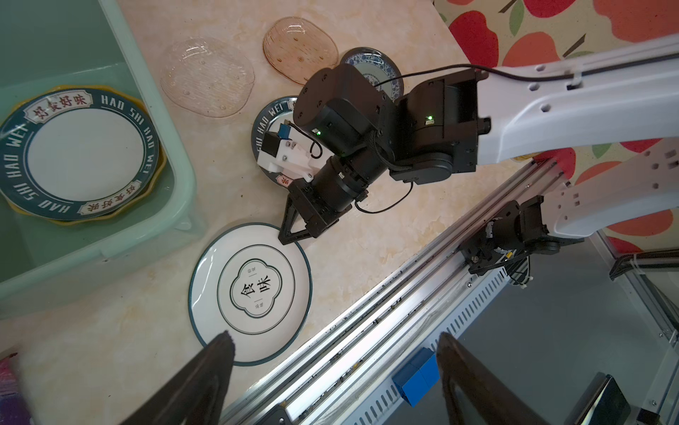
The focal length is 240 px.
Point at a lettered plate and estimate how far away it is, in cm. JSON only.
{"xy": [251, 281], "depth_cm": 36.7}
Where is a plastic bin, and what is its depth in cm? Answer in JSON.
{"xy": [60, 47], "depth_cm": 33.6}
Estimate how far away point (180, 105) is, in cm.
40.4
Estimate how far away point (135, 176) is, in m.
0.338
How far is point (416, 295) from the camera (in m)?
0.441
